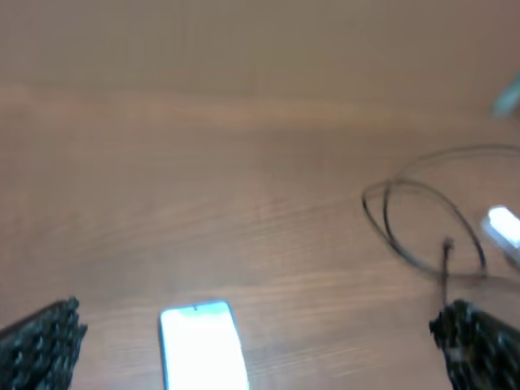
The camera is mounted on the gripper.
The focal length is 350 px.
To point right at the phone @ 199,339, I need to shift 4.7cm left and 21.3cm down.
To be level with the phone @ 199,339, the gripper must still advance 18.2cm.
